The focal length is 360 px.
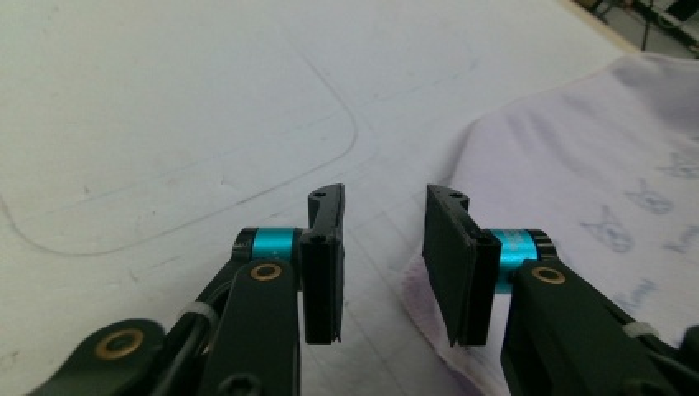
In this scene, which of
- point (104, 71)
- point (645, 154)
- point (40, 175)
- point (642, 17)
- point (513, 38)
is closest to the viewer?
point (40, 175)

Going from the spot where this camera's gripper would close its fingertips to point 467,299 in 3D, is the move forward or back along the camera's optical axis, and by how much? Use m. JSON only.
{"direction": "back", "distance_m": 0.036}

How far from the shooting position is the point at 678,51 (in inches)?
91.75

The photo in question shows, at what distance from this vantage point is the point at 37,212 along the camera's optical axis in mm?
122

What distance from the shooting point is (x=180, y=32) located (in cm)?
19.2

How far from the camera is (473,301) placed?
7.7cm

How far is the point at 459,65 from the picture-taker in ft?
0.83

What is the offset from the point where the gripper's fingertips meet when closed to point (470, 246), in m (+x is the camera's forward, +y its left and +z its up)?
(-0.038, -0.016, -0.003)

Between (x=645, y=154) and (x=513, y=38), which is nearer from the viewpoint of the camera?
(x=645, y=154)

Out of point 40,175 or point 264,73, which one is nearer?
point 40,175

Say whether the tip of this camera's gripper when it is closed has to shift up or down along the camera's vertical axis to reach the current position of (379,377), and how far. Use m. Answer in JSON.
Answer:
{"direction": "down", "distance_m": 0.054}

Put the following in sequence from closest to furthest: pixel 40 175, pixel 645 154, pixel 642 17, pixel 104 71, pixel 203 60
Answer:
pixel 40 175
pixel 104 71
pixel 203 60
pixel 645 154
pixel 642 17

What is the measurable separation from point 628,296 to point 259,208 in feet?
0.59

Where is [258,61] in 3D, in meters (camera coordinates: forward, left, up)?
(0.195, 0.050, 0.074)

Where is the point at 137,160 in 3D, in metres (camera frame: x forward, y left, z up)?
(0.143, 0.085, 0.015)

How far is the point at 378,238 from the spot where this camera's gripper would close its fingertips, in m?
0.04

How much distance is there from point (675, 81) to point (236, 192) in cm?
36.0

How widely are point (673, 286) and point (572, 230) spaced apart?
0.06 m

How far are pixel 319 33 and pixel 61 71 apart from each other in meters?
0.14

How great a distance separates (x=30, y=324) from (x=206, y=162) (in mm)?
77

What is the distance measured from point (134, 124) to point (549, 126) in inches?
9.61

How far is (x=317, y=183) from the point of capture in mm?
161

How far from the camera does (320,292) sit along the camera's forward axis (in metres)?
0.08

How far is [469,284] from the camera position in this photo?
0.251 feet

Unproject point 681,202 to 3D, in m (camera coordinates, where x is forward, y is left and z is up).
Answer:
(0.233, -0.218, -0.003)

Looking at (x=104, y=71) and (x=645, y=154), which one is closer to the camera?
(x=104, y=71)

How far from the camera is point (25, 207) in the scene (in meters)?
0.12
